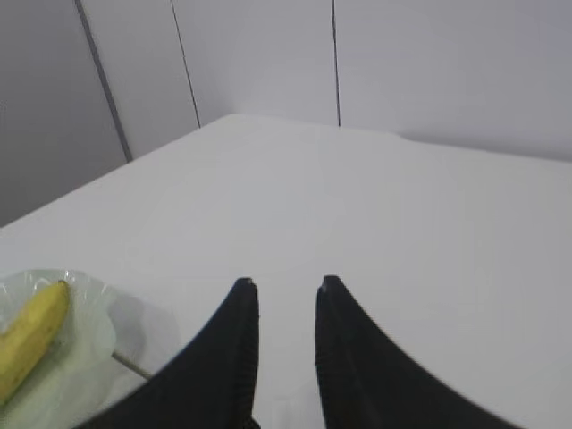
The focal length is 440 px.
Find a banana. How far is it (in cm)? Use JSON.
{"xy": [31, 340], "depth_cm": 41.5}
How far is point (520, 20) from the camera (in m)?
0.633
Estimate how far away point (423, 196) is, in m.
0.634
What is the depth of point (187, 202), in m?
0.700
